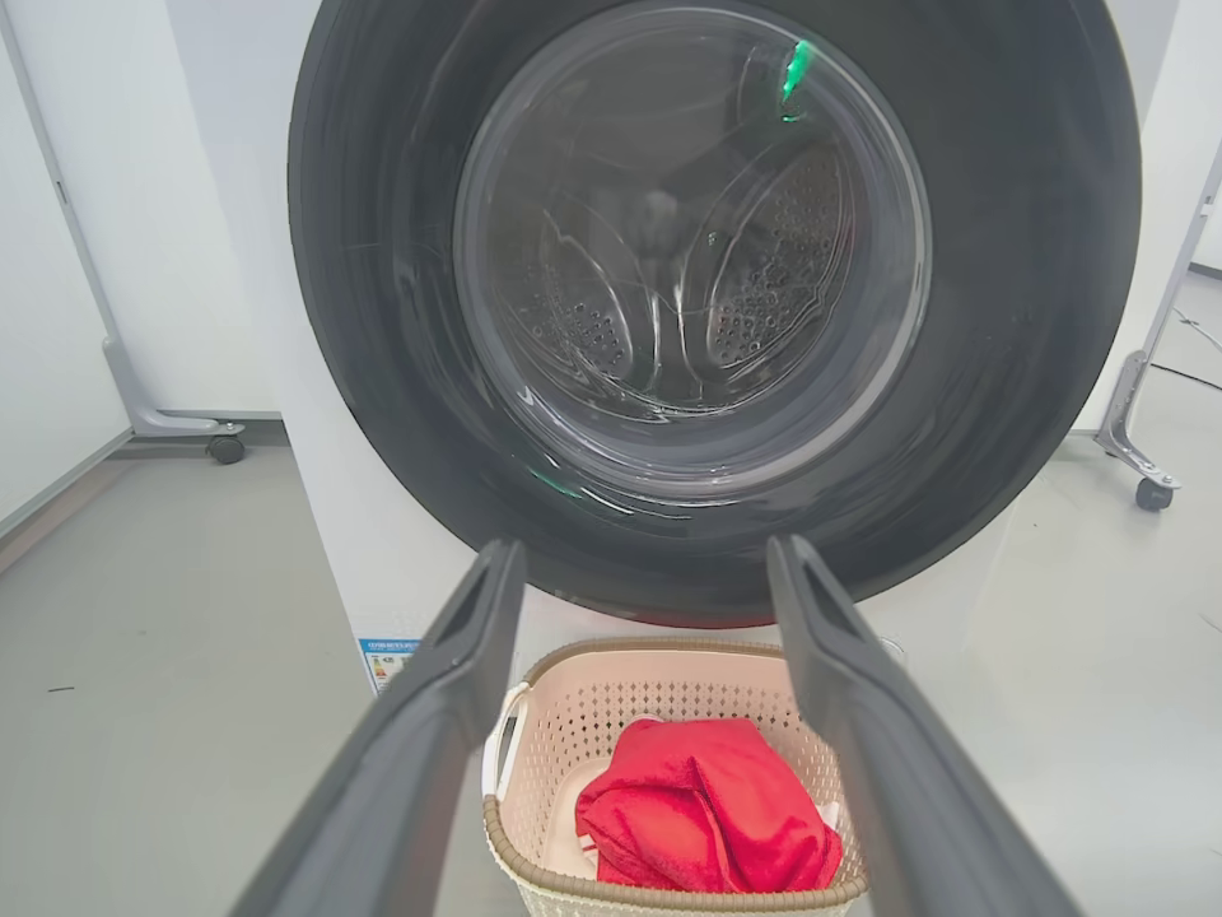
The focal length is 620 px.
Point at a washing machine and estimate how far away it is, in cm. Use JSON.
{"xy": [684, 252], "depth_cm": 41.9}
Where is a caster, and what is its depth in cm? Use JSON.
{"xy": [1153, 494], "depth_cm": 95.9}
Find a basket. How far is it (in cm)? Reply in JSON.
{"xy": [605, 683], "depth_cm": 52.4}
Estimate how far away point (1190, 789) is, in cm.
54.3
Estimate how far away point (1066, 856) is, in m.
0.491
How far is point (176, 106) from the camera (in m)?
0.764
